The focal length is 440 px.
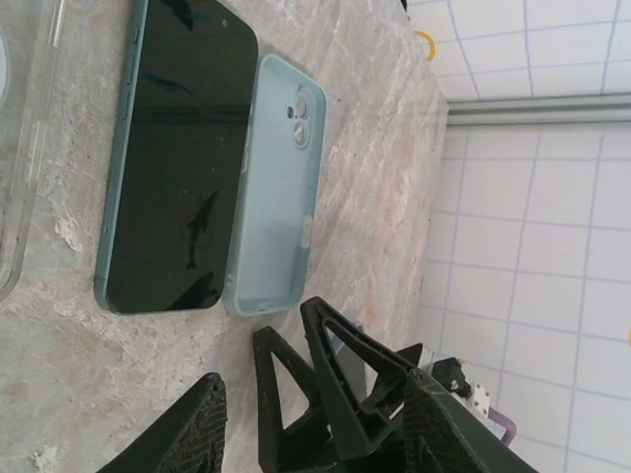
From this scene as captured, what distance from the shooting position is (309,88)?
0.298m

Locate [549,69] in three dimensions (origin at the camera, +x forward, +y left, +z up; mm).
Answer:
(542, -291, 207)

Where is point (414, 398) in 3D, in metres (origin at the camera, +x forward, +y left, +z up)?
(0.087, -0.020, -0.032)

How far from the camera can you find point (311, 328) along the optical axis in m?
0.222

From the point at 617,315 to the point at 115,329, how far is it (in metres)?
0.598

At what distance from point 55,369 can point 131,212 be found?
67mm

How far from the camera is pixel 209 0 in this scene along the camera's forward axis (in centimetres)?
19.9

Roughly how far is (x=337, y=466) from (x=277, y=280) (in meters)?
0.122

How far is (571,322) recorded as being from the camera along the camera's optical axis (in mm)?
571

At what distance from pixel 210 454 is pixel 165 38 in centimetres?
16.5

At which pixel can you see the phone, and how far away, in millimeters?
(179, 156), 195 millimeters

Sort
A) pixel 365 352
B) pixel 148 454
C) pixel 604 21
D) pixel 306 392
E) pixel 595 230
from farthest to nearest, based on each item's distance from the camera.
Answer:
pixel 595 230
pixel 604 21
pixel 306 392
pixel 365 352
pixel 148 454

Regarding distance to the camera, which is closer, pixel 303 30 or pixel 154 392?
pixel 154 392

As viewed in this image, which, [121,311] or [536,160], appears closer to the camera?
[121,311]

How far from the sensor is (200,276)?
0.214 metres

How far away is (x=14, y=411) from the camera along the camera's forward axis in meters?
0.151

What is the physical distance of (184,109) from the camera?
193mm

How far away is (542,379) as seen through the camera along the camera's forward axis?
1.884ft
